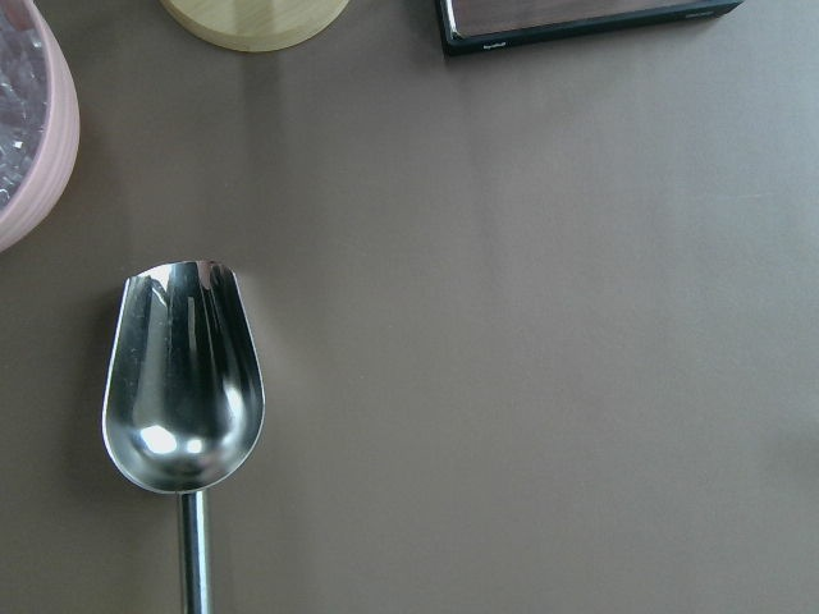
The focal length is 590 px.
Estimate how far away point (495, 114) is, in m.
0.409
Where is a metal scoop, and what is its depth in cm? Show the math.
Location: (183, 385)
Edge pixels: (101, 425), (253, 445)
Apparent size = √((253 − 101)² + (445 − 425)²) = 153 px
Actual size ≈ 9.1 cm
Depth = focal length × actual size / apparent size = 590 × 9.1 / 153 = 35.1 cm
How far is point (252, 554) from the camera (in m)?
0.393
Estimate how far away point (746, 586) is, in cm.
40.7
